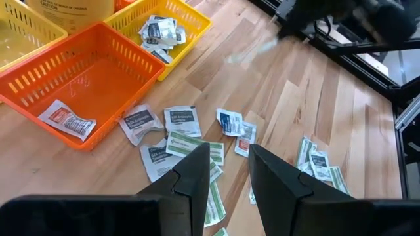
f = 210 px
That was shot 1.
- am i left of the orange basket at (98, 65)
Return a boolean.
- false
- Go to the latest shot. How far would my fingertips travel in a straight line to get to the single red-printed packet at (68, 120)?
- roughly 243 millimetres
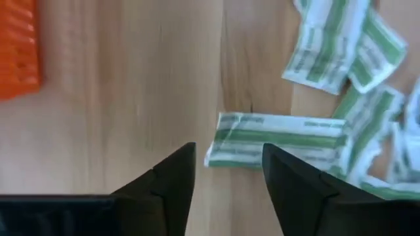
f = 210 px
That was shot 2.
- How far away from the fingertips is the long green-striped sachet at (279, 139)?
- roughly 34 millimetres
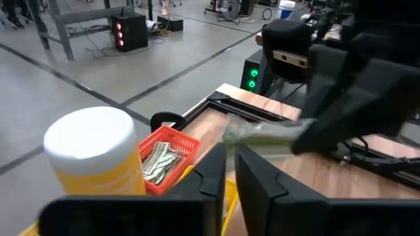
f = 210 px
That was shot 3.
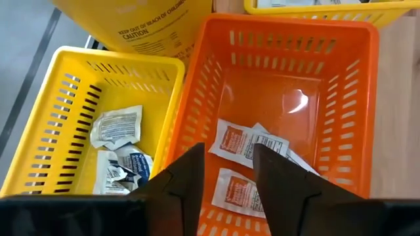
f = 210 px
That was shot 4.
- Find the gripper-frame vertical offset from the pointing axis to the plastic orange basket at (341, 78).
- up: 32 millimetres
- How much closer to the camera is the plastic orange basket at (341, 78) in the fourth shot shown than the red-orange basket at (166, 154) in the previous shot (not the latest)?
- 330 millimetres
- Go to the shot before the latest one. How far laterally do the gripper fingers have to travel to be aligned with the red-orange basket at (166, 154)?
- left: 112 millimetres
